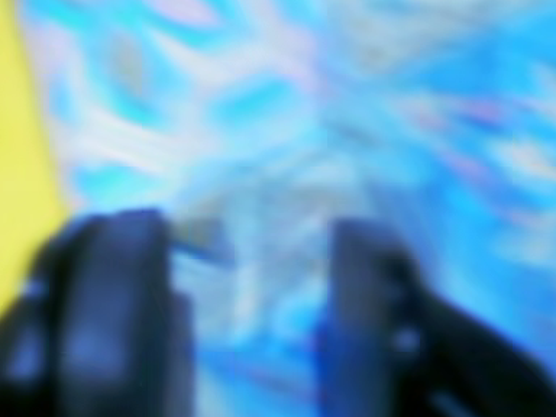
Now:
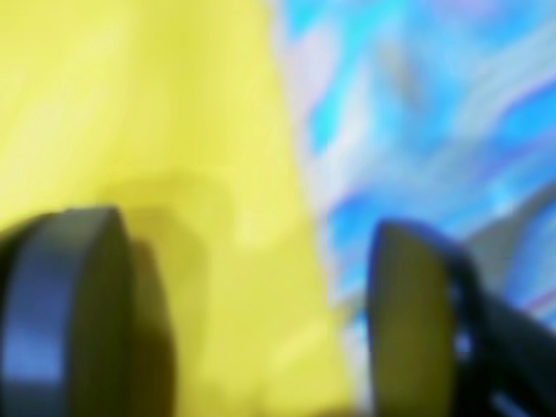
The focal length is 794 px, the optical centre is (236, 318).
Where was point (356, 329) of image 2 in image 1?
hidden
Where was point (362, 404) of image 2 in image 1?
hidden
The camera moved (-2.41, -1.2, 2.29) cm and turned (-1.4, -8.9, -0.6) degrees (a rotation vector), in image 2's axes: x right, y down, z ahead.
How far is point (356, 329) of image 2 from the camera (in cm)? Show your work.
Same point in image 1: hidden, so can't triangulate
Depth ≈ 12.7 cm
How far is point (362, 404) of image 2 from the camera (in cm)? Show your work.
Same point in image 1: hidden, so can't triangulate
Depth ≈ 12.6 cm
